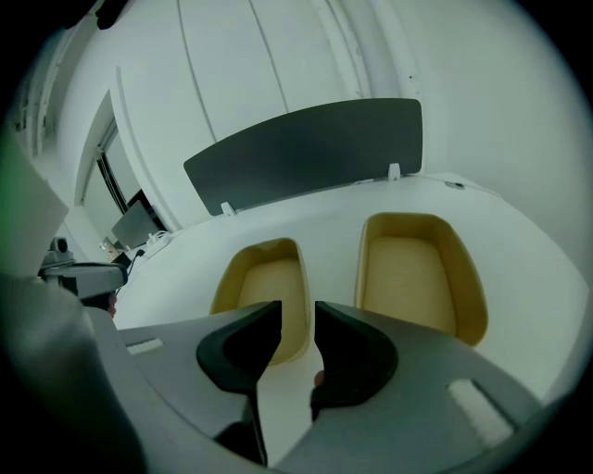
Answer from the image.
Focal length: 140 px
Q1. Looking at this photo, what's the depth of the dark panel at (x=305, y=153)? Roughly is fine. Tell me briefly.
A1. About 373 mm from the camera.

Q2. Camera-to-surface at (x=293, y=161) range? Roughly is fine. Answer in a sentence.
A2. It's about 389 mm away.

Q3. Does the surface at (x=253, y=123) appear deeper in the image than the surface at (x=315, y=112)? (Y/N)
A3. Y

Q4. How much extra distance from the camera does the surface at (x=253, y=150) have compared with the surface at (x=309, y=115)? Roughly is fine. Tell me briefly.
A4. About 64 mm.

